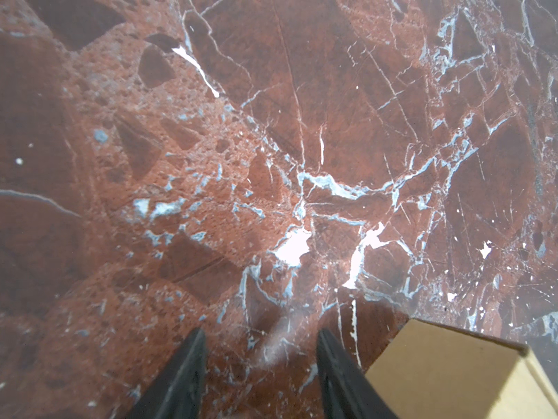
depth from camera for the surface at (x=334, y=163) Approximately 13 centimeters
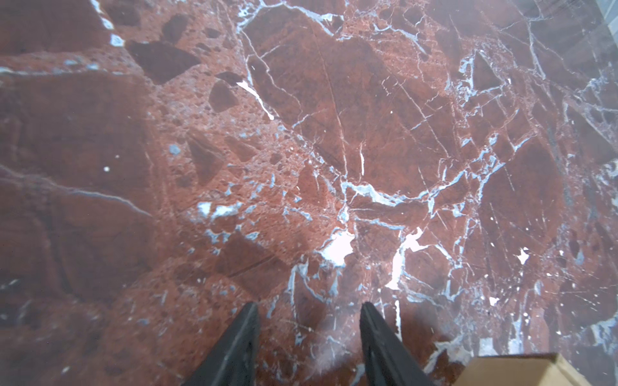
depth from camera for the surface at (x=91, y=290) Approximately 8 centimeters
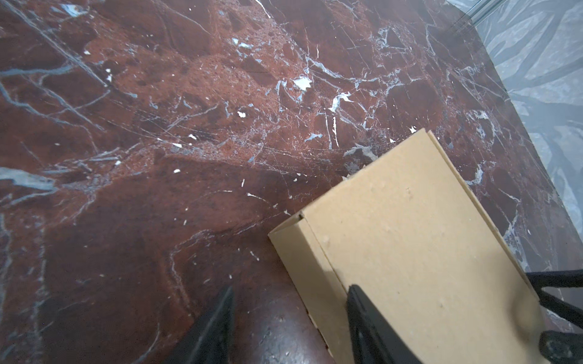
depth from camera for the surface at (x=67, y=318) Approximately 9 centimeters
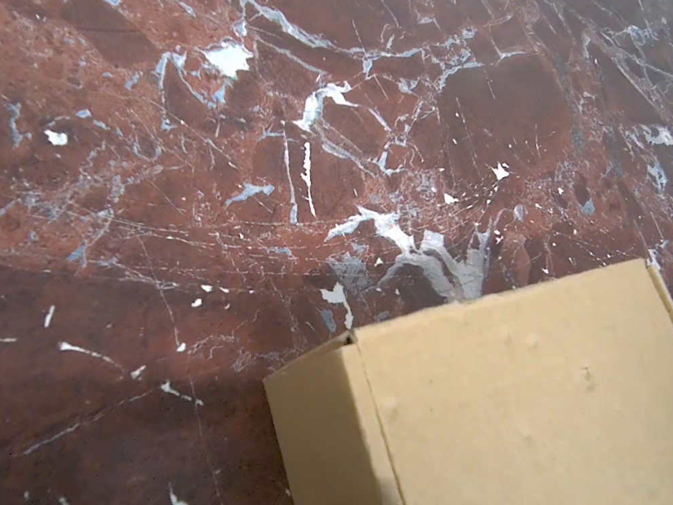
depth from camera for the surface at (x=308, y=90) Approximately 21 centimeters
